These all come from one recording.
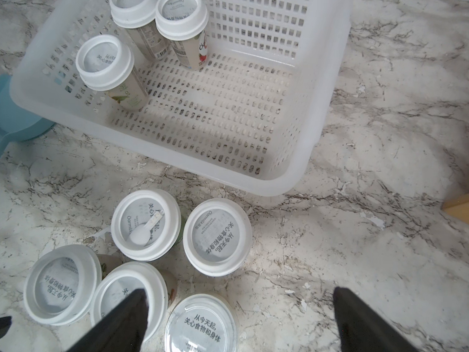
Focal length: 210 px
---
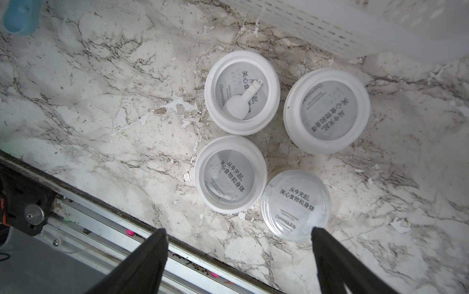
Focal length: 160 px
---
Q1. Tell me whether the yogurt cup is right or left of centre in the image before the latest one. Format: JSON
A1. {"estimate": "left"}

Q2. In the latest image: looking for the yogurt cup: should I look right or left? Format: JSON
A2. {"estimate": "right"}

